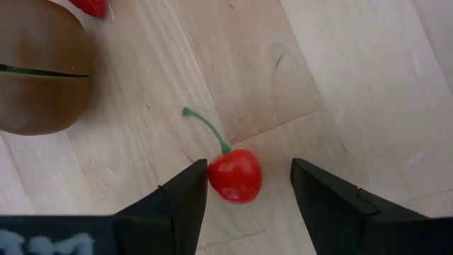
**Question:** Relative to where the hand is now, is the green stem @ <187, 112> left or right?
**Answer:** left

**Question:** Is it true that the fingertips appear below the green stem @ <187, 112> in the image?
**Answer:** yes

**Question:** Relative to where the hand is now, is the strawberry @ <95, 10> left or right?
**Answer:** left

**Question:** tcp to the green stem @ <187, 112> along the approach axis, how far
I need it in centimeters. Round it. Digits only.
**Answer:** 2

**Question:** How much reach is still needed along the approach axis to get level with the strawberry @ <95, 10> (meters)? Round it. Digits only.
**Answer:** 0.04

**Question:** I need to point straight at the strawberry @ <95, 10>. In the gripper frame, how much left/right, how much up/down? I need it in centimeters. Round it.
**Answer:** left by 8, up by 7

